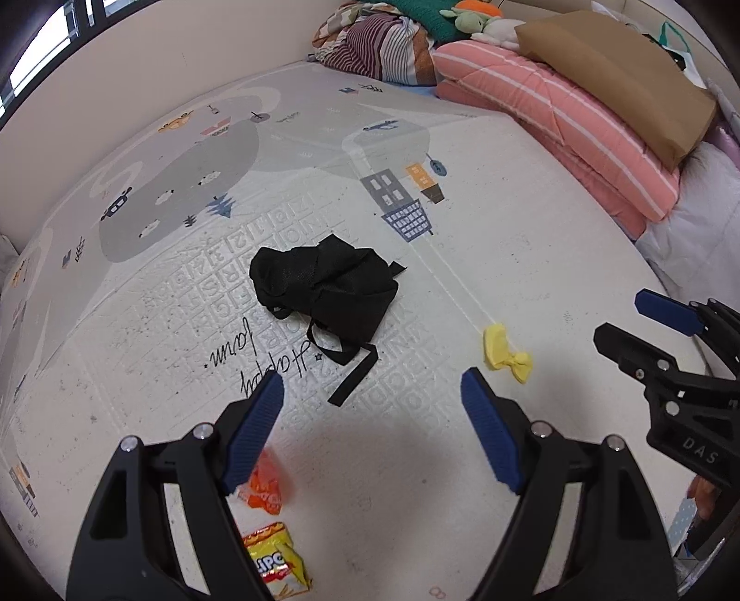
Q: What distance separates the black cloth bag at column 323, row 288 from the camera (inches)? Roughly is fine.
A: 9
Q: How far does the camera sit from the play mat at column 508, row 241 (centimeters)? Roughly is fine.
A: 34
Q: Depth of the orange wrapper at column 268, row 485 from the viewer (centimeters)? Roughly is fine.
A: 17
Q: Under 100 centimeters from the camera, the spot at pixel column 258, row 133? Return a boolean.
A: true
